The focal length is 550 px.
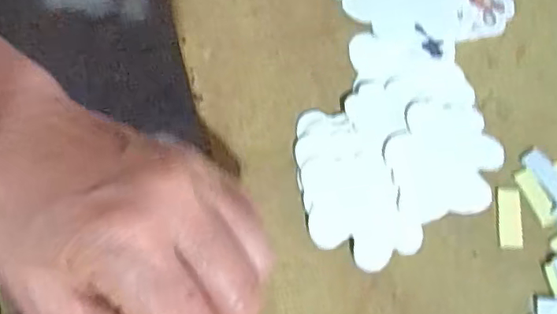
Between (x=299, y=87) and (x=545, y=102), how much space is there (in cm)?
13.1

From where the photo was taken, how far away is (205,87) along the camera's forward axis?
0.950ft

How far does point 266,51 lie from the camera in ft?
0.967

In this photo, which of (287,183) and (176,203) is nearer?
(176,203)

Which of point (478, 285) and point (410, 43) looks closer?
point (478, 285)

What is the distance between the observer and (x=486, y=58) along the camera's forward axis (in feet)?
0.989

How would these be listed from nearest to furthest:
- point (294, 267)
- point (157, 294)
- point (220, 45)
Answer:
point (157, 294), point (294, 267), point (220, 45)

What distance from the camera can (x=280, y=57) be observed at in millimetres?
295

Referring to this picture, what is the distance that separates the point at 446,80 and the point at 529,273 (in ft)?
0.343

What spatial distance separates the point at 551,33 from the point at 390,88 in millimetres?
98

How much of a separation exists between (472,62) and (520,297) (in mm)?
122

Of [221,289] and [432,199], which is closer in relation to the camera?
[221,289]

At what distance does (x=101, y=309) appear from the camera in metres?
0.191

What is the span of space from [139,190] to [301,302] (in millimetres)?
120

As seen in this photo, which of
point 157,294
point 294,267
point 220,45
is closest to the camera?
point 157,294

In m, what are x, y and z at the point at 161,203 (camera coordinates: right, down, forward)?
(-0.038, 0.015, 0.176)

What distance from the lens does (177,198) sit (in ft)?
0.599

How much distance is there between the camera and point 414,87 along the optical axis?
292 mm

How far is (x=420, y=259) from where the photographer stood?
0.893ft

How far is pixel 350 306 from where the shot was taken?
0.266 meters

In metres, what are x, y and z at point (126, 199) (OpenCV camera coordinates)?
(-0.048, 0.013, 0.172)

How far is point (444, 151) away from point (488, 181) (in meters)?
0.027

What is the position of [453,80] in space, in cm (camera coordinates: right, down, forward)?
(9.2, -4.1, 29.5)
